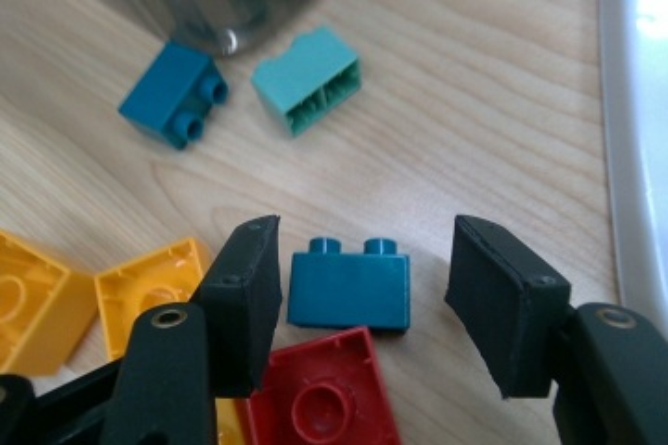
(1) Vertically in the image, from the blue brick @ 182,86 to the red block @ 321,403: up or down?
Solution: Down
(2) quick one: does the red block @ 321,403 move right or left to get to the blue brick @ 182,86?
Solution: Left
